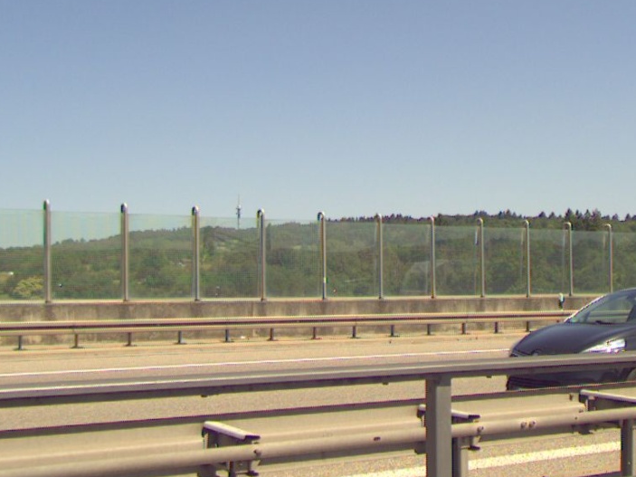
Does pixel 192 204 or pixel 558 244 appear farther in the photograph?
pixel 558 244

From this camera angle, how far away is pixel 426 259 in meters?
28.7

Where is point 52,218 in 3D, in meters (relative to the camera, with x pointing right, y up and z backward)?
(-6.74, 0.49, -22.86)

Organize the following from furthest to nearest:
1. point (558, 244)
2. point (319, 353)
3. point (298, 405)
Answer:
1. point (558, 244)
2. point (319, 353)
3. point (298, 405)

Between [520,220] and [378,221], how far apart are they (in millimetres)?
6062

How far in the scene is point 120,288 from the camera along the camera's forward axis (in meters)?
23.7

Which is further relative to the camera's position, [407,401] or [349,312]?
[349,312]

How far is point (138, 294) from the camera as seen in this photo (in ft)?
78.3

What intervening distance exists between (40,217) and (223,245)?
36.6 m

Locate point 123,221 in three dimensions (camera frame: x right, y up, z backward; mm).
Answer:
(-5170, 427, -23875)

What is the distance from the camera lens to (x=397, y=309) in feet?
86.3

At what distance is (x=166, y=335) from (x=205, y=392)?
11775mm

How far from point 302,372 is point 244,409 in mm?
4532

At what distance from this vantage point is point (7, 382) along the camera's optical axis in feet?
44.6

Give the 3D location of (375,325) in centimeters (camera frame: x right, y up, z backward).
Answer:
(178, -256, -2728)

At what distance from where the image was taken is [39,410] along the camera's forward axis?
34.4ft

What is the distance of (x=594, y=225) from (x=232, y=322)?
582 inches

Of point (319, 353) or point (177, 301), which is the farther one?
point (177, 301)

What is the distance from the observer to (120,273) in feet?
78.2

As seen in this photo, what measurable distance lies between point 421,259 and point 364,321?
3.02 metres

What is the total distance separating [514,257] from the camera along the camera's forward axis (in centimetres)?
3064

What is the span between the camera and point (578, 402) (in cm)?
572

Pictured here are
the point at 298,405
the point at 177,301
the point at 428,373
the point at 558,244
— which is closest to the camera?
the point at 298,405
